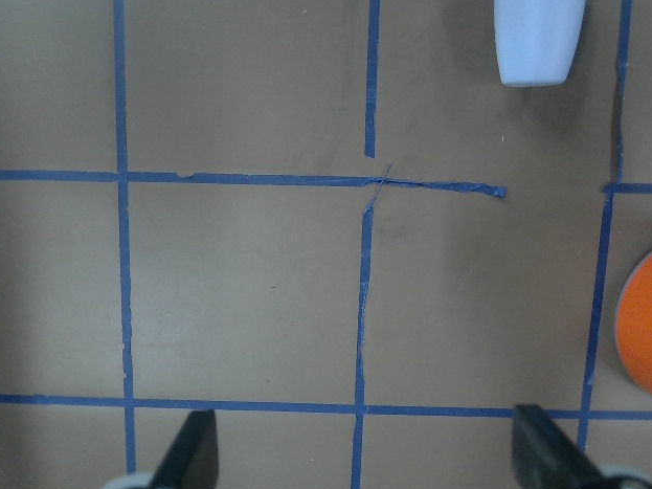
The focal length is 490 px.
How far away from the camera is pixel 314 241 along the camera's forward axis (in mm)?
486

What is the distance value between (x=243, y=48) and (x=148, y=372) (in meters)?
0.340

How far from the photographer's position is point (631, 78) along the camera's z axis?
1.516 feet

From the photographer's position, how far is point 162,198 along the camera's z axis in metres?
0.481

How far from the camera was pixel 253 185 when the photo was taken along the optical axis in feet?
1.571

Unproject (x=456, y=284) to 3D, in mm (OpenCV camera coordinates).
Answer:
(132, 40, 490)

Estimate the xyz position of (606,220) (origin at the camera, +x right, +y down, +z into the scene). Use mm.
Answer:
(277, -24, 480)

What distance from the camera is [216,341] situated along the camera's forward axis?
501mm

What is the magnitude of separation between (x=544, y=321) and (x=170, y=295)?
0.382m

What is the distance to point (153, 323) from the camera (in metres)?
0.498

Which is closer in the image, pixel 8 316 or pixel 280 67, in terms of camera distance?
pixel 280 67

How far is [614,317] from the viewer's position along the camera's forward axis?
1.595 ft

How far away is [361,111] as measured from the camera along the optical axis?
18.43 inches

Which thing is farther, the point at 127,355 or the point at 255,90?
the point at 127,355

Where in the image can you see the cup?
(538,38)

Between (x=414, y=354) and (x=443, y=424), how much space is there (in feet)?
0.272

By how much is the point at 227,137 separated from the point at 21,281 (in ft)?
0.848
